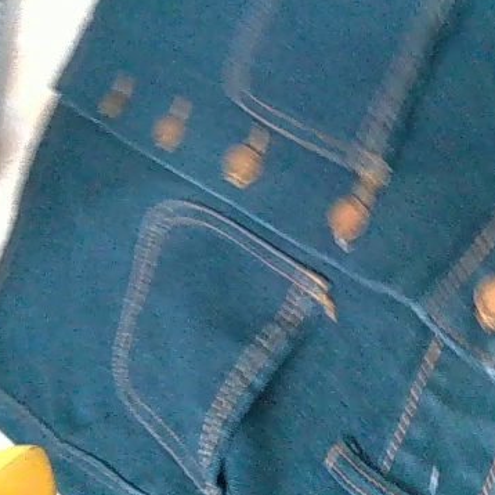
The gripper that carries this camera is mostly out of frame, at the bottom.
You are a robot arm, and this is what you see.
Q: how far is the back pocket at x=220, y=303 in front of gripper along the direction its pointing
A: Approx. 17.6 cm.
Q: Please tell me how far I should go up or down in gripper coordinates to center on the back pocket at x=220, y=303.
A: Move the gripper 6.7 cm down.
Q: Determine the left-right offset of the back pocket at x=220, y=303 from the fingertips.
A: 5.0 cm to the left, roughly.
